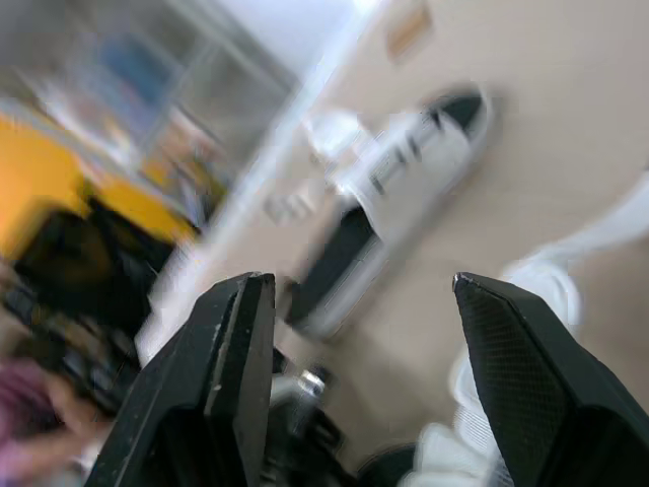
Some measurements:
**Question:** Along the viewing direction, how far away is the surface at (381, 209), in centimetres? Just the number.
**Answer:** 31.1

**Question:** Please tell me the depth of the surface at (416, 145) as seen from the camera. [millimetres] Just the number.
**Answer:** 301

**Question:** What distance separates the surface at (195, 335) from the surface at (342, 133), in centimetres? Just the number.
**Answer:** 35.4

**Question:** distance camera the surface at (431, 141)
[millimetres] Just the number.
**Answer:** 303

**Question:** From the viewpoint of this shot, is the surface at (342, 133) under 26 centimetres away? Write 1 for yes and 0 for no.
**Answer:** 0

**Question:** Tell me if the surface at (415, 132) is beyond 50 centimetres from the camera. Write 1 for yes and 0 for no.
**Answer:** 0

